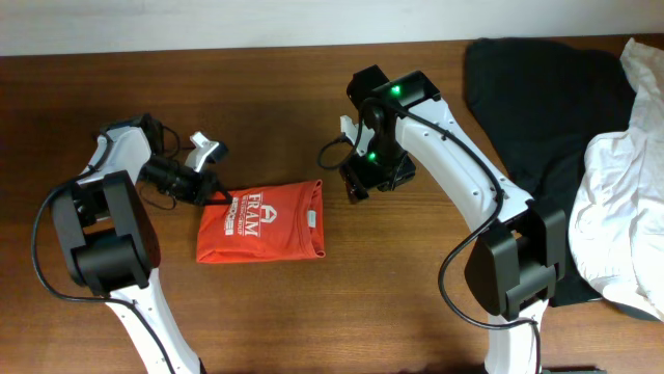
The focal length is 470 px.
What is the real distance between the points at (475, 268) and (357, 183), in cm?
27.1
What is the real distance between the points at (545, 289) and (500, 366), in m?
0.175
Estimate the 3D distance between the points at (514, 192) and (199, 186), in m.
0.554
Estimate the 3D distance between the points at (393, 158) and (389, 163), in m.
0.012
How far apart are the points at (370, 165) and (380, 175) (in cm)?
2.1
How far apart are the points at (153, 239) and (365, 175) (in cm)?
32.1
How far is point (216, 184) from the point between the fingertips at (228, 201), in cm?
5.7
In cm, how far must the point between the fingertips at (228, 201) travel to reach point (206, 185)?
7.8
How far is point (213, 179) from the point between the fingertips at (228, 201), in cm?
9.4
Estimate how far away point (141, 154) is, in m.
0.708
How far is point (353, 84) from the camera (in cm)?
70.0
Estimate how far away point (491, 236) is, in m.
0.475
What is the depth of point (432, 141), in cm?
54.8
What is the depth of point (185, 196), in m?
0.868
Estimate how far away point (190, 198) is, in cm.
85.6
